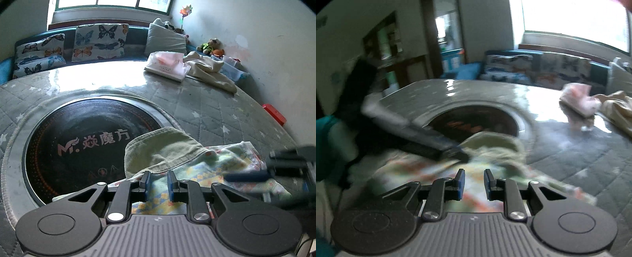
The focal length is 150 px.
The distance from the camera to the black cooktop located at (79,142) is 19.4 cm.
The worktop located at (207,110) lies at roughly 33.1 cm from the camera.
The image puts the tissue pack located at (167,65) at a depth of 39.3 cm.
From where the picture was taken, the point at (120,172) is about 17.9 cm away.
